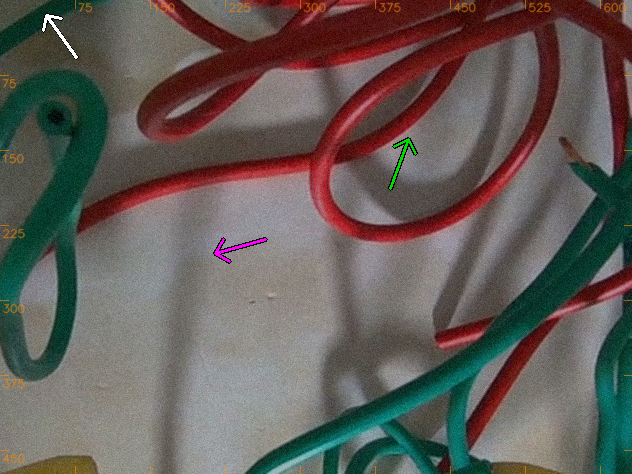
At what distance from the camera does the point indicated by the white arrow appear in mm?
112 millimetres
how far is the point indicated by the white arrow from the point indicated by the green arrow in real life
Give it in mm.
69 millimetres
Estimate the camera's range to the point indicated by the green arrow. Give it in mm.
127 millimetres
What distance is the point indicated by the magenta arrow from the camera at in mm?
117 millimetres
